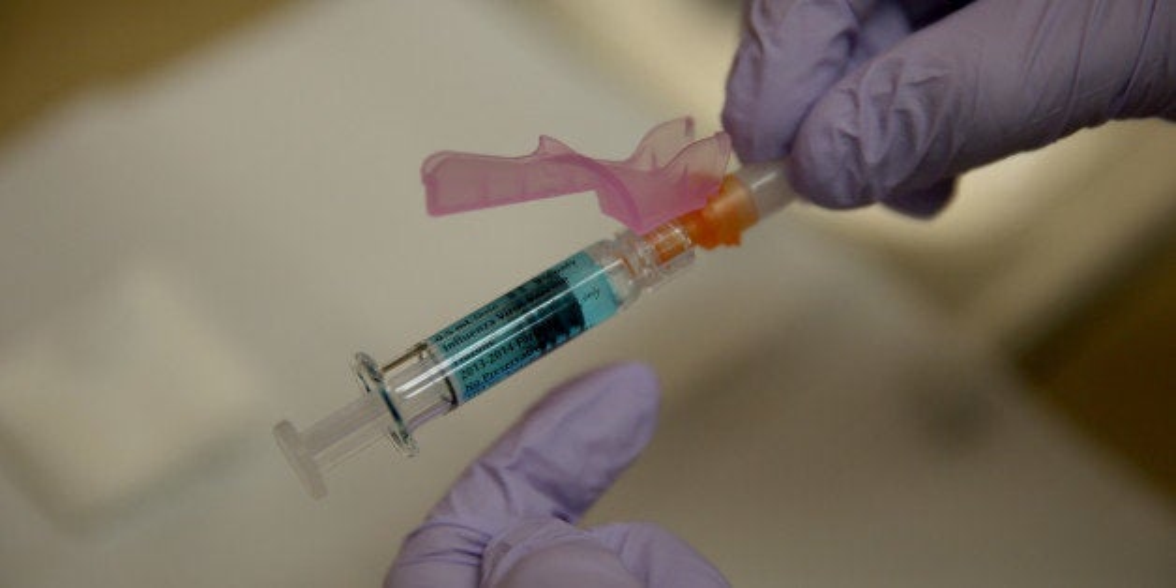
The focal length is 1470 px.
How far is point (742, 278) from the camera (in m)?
0.32
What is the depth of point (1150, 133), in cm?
31.9
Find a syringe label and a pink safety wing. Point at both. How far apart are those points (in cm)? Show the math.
Syringe label: at (525, 324), depth ≈ 24.8 cm
Pink safety wing: at (564, 171), depth ≈ 23.4 cm
Offset across the image ≈ 2.6 cm
Depth offset = 24.8 - 23.4 = 1.4 cm
Distance = √(offset across the image² + depth offset²) = √(2.6² + 1.4²) = 3.0 cm
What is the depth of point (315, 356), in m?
0.31
